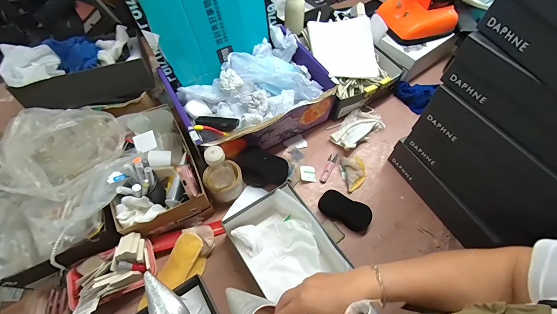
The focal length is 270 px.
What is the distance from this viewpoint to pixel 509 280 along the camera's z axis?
0.322m

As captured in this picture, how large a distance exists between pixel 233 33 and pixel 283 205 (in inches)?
19.07

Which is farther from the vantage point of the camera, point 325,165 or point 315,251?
point 325,165

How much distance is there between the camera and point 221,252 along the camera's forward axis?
624 mm

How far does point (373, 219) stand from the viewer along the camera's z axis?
67.3 cm

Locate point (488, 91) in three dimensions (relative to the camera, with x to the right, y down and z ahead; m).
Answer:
(0.354, -0.111, 0.455)

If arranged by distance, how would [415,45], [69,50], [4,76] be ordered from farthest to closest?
[415,45], [69,50], [4,76]

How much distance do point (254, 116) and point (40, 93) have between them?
51.8 cm

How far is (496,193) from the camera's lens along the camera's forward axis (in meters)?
0.528

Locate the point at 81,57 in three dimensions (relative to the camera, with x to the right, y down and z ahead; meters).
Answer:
(-0.472, -0.239, 0.647)

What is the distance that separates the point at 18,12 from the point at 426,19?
266.9cm

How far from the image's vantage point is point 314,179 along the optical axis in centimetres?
72.6

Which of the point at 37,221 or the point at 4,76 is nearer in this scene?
the point at 37,221

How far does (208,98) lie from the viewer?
728 mm

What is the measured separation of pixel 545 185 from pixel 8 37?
2.792 meters

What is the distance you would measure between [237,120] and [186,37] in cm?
25.3

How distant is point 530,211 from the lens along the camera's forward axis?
48.4cm

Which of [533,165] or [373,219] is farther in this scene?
[373,219]

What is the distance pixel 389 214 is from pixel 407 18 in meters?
0.598

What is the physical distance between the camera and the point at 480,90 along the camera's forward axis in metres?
0.466

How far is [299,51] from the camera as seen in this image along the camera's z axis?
0.791m

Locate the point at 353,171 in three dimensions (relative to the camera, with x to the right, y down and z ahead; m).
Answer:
(0.199, 0.038, 0.719)

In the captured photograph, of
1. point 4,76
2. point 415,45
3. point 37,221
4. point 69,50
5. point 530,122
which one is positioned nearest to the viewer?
point 530,122
